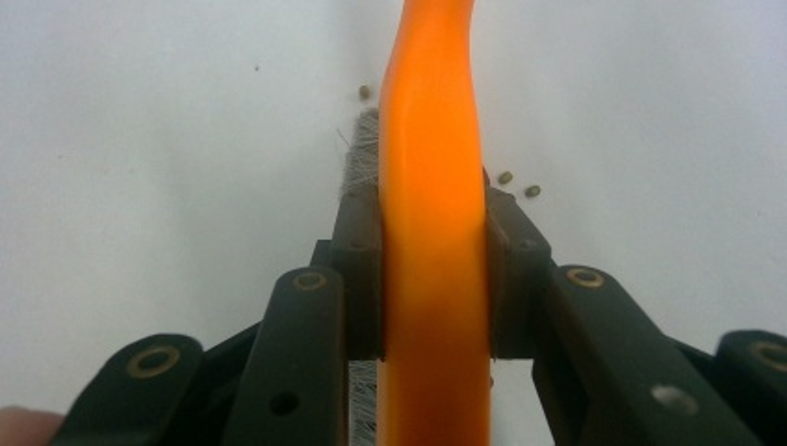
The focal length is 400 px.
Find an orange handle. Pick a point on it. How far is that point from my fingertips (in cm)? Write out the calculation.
Where the fingertips would meet: at (424, 254), depth ≈ 11.2 cm
Orange handle: at (433, 385), depth ≈ 8.2 cm
Ahead = object depth - fingertip depth = 8.2 - 11.2 = -3.0 cm
Right of the fingertips ≈ -0.1 cm
Down from the fingertips ≈ 2.5 cm
Distance = √(ahead² + right² + down²) = √((-3.0)² + (-0.1)² + 2.5²) = 3.9 cm
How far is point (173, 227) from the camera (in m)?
0.151
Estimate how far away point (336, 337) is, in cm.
6.1
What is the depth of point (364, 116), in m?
0.154
